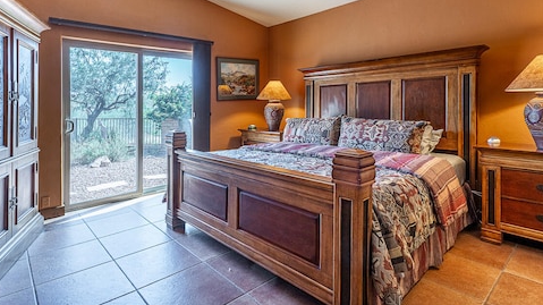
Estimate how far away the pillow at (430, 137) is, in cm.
294.3
